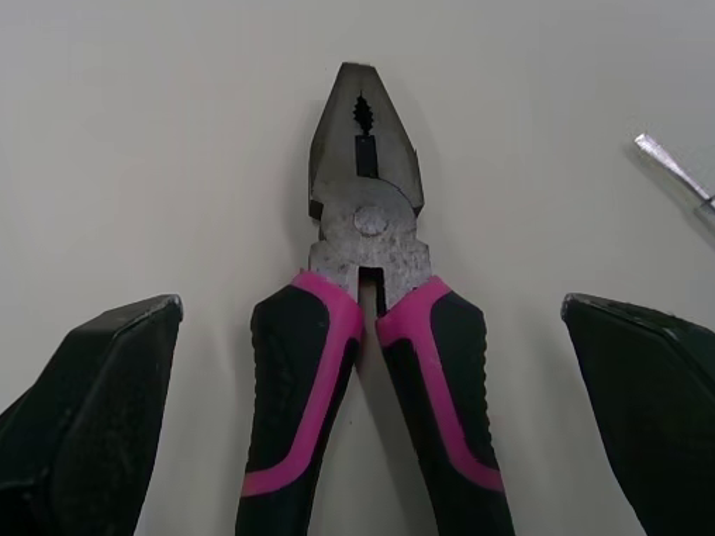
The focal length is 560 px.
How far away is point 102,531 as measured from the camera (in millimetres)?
64

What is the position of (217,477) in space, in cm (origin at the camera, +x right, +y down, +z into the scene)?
(-3.0, 4.6, 11.9)

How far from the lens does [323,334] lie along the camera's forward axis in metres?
0.112

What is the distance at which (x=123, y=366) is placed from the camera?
71 mm

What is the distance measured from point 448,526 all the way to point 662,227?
0.104 metres

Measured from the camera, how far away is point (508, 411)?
0.130 metres

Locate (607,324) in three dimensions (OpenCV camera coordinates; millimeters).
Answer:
(39, 9, 88)

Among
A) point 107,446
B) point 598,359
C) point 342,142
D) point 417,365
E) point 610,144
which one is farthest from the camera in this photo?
point 610,144

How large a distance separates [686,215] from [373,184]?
0.299 ft

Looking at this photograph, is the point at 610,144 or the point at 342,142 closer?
the point at 342,142

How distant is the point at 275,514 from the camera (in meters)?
0.098

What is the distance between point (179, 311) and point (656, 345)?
76mm

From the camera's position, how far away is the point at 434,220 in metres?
0.149

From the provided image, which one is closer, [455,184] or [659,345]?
[659,345]

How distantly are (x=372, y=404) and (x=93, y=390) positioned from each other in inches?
2.86

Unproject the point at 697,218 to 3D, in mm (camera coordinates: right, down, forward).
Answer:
(94, -14, 156)

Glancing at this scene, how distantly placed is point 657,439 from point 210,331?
9.5cm

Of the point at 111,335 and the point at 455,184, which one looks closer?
the point at 111,335

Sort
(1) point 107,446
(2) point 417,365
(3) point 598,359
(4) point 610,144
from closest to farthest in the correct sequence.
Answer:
1. (1) point 107,446
2. (3) point 598,359
3. (2) point 417,365
4. (4) point 610,144

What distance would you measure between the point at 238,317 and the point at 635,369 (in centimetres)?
8.7

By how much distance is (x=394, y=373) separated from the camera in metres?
0.116

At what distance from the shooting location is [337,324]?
4.47 inches

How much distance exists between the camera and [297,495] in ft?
0.327
